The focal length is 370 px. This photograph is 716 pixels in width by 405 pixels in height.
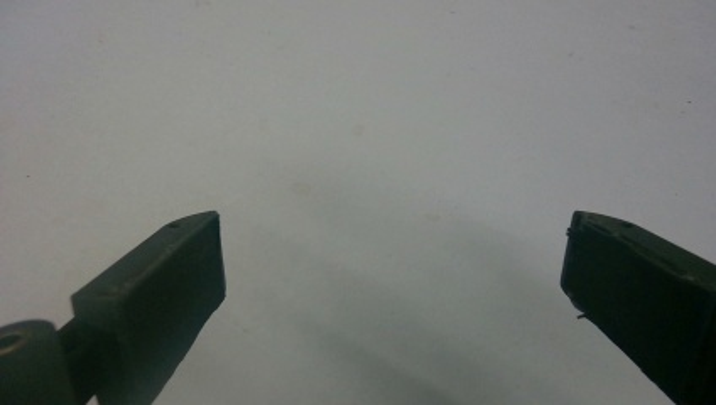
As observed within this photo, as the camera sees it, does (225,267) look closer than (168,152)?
Yes

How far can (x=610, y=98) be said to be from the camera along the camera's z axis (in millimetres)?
189

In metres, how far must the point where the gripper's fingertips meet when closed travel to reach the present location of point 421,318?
0.042

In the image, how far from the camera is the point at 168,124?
0.183 metres

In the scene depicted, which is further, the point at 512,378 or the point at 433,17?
the point at 433,17

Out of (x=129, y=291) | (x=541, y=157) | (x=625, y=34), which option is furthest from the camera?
(x=625, y=34)

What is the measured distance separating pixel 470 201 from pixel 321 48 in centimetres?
12.7

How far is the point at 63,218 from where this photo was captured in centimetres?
15.5

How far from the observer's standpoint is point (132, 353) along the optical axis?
0.202 feet

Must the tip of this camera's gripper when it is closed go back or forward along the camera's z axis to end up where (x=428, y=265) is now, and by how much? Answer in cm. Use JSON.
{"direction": "forward", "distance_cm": 3.1}

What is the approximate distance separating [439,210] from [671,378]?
0.096m

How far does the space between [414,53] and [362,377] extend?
0.566 ft

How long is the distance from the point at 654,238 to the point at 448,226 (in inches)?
3.16

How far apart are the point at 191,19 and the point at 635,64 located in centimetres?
26.6

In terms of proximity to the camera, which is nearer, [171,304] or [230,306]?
[171,304]

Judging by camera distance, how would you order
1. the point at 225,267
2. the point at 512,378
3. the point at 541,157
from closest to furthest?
1. the point at 512,378
2. the point at 225,267
3. the point at 541,157

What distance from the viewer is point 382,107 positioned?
0.618 ft

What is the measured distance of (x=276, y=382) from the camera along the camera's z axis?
0.121 meters

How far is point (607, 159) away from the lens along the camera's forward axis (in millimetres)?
169

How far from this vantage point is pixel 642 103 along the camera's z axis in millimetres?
187

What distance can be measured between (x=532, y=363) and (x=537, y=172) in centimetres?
8.3

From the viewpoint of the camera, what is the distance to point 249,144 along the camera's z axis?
0.577 ft

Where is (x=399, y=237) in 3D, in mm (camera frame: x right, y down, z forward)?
(17, 14, 150)

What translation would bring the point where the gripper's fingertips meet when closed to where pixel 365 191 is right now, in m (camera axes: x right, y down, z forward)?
(-0.005, -0.013, 0.049)

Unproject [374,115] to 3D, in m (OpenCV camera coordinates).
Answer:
(0.009, -0.044, 0.185)

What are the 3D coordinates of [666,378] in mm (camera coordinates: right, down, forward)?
(58, 33, 69)

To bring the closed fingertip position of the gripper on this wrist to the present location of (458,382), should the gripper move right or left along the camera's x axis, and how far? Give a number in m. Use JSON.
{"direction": "right", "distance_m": 0.025}
